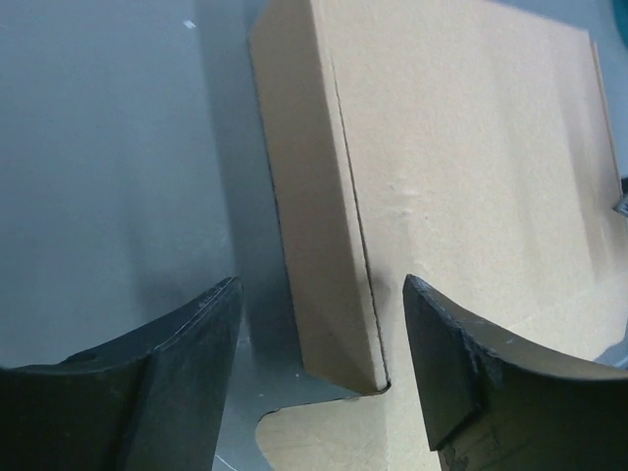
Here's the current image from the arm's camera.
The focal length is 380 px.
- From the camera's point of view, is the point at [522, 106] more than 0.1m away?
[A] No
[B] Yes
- B
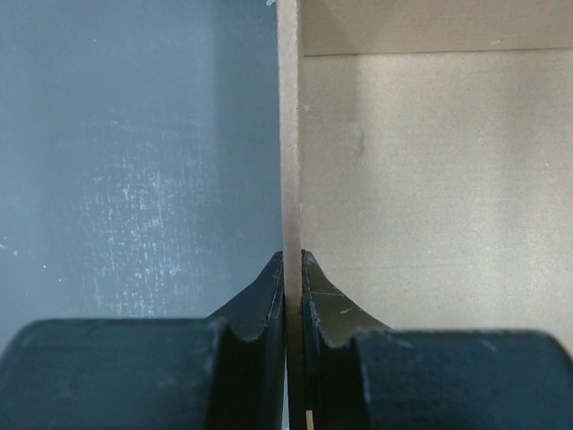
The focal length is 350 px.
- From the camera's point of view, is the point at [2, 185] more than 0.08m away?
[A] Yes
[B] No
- A
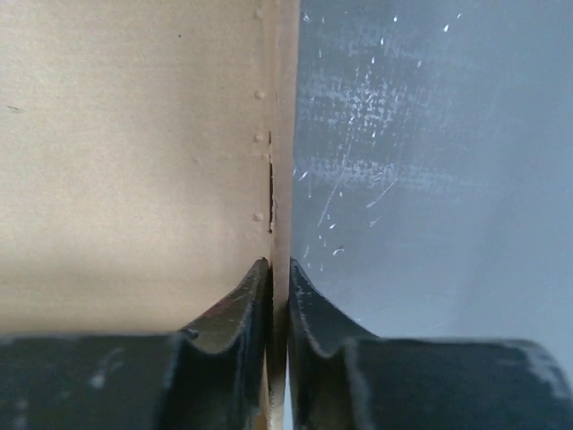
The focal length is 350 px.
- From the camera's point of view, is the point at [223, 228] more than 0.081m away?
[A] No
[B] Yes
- B
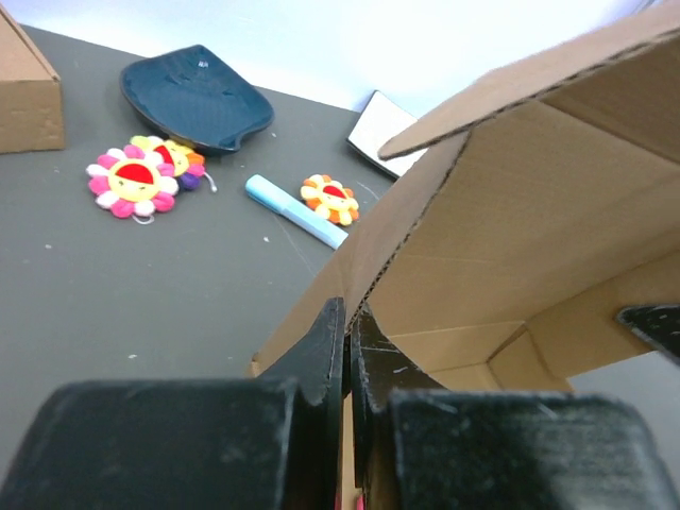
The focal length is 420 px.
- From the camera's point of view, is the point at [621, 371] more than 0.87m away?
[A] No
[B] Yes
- A
